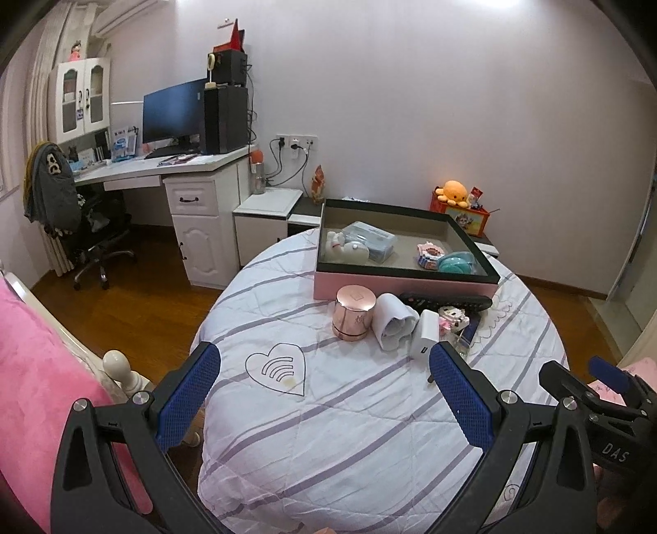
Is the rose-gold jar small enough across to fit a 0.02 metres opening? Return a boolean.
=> False
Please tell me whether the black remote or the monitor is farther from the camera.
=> The monitor
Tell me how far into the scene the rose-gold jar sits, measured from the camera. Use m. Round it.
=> 0.26 metres
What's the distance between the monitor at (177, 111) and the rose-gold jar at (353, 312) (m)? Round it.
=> 1.62 metres
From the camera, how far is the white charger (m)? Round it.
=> 0.25 metres
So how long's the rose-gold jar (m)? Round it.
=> 0.06 metres
